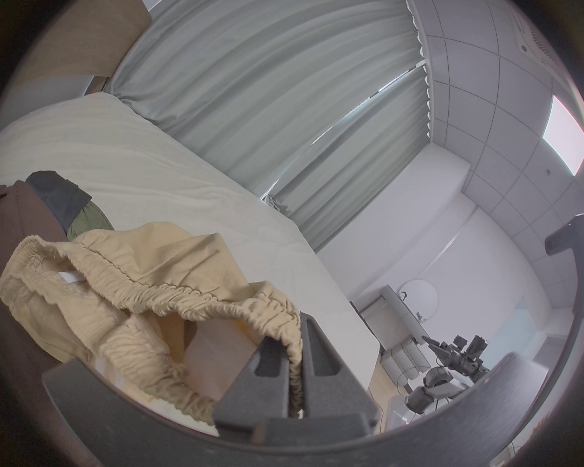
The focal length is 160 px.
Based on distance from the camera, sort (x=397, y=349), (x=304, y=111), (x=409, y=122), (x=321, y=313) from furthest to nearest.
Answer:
(x=397, y=349) > (x=409, y=122) > (x=304, y=111) > (x=321, y=313)

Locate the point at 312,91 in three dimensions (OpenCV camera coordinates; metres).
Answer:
(0.151, -1.048, 0.903)

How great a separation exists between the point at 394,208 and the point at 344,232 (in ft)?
2.652

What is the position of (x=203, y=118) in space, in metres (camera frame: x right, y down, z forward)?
(-0.554, -0.731, 0.775)

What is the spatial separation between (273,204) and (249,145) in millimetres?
607

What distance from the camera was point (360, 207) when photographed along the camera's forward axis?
7.052ft

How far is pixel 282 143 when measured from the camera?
113.2 centimetres

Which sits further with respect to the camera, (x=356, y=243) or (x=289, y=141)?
(x=356, y=243)

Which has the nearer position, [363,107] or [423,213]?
[363,107]

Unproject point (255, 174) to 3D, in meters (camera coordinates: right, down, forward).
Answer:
(-0.295, -0.484, 1.232)

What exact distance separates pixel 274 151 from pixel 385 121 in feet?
4.102

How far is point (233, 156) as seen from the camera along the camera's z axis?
1048 millimetres

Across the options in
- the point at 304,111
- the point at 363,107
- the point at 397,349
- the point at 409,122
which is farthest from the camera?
the point at 397,349

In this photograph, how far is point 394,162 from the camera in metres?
1.816

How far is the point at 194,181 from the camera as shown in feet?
2.009

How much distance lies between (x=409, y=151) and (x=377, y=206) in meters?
0.970

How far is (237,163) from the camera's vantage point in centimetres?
109.9

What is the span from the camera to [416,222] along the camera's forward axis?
182.3 cm

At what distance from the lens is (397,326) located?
76.88 inches

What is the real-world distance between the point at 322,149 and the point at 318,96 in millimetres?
456

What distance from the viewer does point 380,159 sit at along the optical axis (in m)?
1.659

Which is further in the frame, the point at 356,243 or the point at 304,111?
the point at 356,243

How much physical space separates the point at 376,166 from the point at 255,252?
1.847 meters
